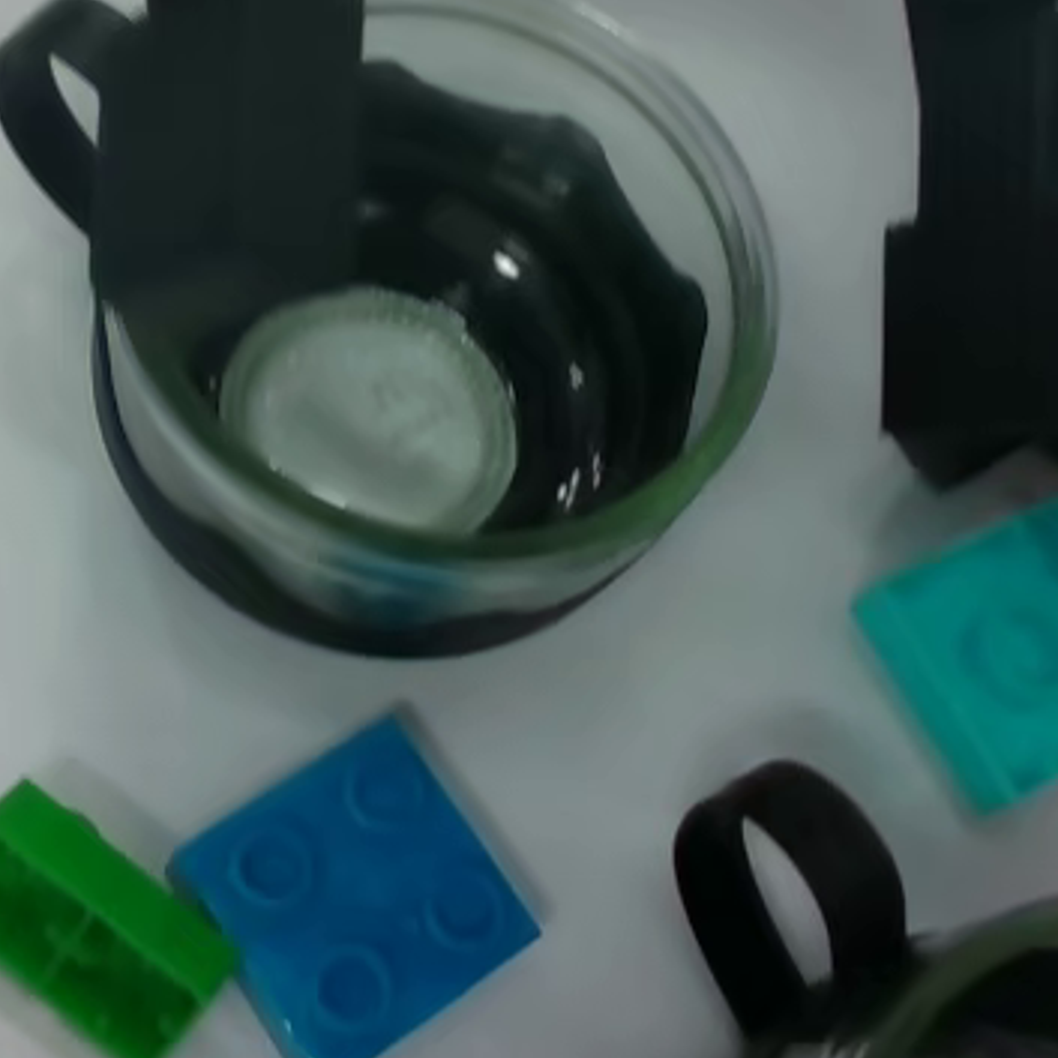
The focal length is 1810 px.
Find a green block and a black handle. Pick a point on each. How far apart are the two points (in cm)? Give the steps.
Green block: pixel (37, 891), depth: about 19.7 cm
Black handle: pixel (807, 816), depth: about 21.1 cm
Gap in the image plane: about 8.6 cm
Depth gap = 21.1 - 19.7 = 1.4 cm
Total distance = sqrt(gap in the image plane^2 + depth gap^2) = sqrt(8.6^2 + 1.4^2) = 8.7 cm
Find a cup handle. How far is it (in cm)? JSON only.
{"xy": [76, 31], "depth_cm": 20.3}
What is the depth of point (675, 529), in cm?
24.1
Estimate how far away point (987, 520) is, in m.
0.25
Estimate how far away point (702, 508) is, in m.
0.24
